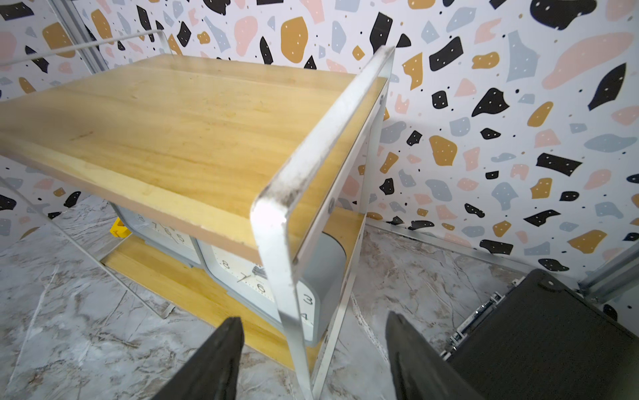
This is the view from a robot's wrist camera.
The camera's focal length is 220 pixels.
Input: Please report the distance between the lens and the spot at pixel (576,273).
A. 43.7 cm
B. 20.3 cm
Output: A. 43.7 cm
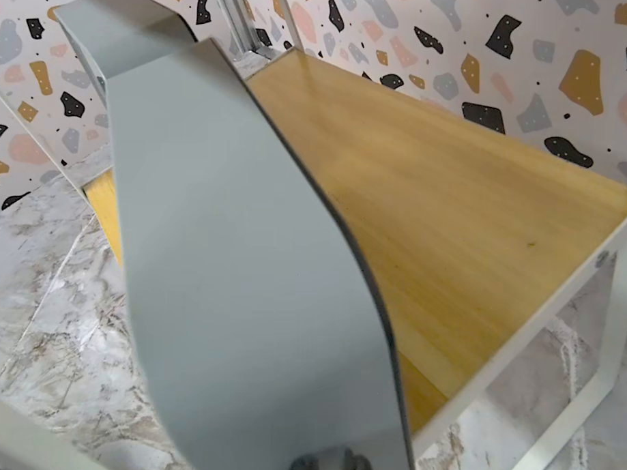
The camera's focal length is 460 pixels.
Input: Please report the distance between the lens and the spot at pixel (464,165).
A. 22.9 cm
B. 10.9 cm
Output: A. 22.9 cm
